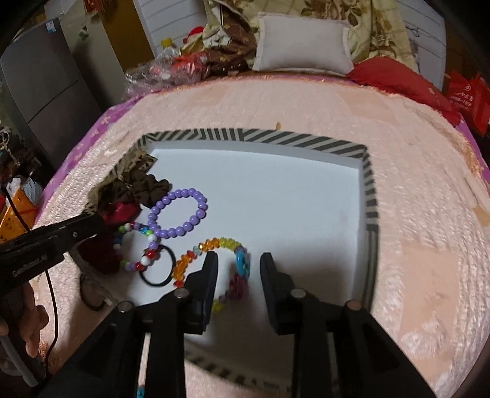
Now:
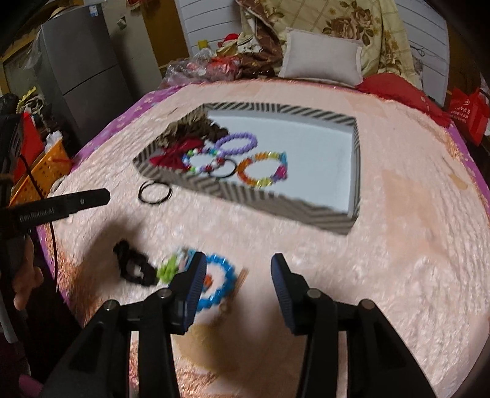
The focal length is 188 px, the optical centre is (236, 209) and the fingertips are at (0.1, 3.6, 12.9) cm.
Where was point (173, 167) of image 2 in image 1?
[101, 258]
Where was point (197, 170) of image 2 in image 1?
[128, 269]
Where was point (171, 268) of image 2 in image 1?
out of view
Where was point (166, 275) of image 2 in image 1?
out of view
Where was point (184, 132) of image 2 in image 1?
[113, 195]
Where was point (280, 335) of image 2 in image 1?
out of view
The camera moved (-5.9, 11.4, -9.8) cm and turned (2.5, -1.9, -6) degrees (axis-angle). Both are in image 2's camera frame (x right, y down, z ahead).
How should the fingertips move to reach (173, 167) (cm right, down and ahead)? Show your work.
Match in image 1: (101, 258)
Lens distortion: too large to triangulate
Depth by eye ≈ 27.3 cm
Right of the camera ≈ -9.7 cm
Down from the camera ≈ -6.5 cm
Offset = (right, down, depth) − fingertips = (-9.7, -6.5, 27.3) − (0.1, 3.6, 12.9) = (-9.8, -10.1, 14.4) cm
Would closing now pinch that exact spot? no
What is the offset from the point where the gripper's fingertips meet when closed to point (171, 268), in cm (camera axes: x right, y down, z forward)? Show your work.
Match in image 1: out of view, so can't triangulate
Depth by eye ≈ 17.4 cm
Right of the camera ≈ -6.5 cm
Down from the camera ≈ 5.9 cm
Offset = (right, down, depth) − fingertips = (-6.5, 5.9, 17.4) − (0.1, 3.6, 12.9) = (-6.6, 2.3, 4.5) cm
Would closing now pinch that exact spot? no
